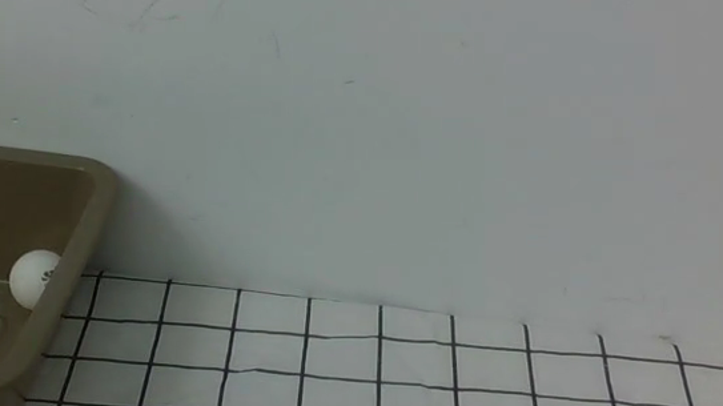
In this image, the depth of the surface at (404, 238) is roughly 0.779 metres.
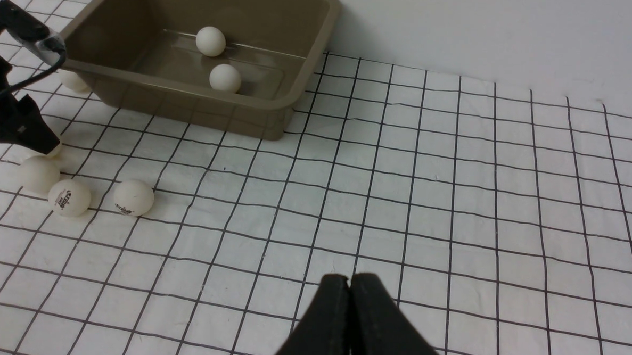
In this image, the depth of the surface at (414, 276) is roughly 0.483 metres.
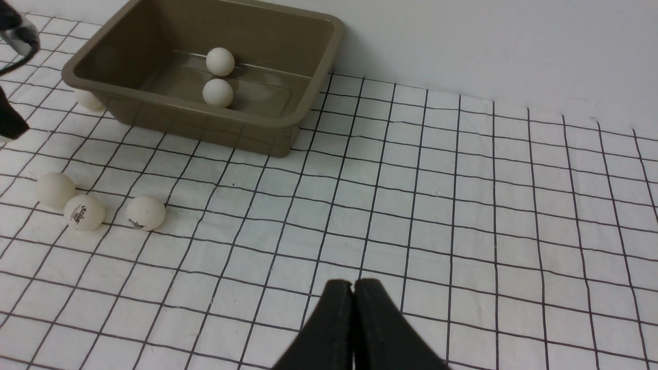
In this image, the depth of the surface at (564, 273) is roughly 0.507 metres.
